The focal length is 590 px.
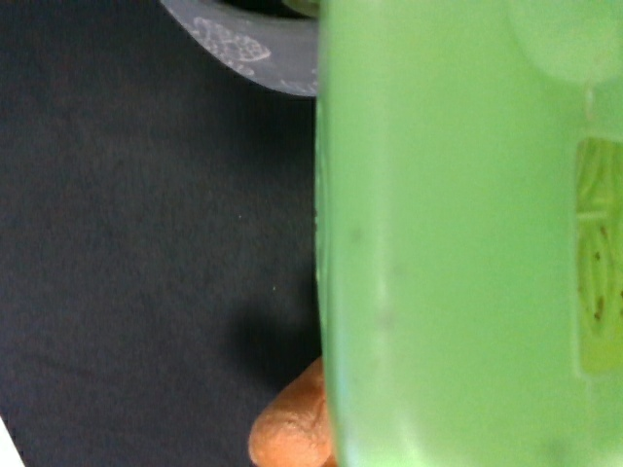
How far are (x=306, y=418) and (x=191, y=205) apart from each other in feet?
0.401

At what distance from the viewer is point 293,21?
16.9 cm

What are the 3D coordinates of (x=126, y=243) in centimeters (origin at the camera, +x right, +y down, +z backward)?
(-9.1, 0.4, -29.1)

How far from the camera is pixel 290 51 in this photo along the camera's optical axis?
181 millimetres

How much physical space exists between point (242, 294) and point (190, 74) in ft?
0.363

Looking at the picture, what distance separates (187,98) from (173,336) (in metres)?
0.116

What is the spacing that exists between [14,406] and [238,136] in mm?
171

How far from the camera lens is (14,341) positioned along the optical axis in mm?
291

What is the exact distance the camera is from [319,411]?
23.1 centimetres

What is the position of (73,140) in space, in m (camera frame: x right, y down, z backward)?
(-0.117, -0.046, -0.292)

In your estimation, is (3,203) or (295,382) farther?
(3,203)

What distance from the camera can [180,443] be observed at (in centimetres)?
28.8

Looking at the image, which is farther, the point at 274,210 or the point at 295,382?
the point at 274,210

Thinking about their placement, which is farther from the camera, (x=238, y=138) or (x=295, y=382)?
(x=238, y=138)

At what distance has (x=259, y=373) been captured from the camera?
288 millimetres

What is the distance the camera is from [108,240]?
0.955ft

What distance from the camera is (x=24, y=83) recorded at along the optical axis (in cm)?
29.3
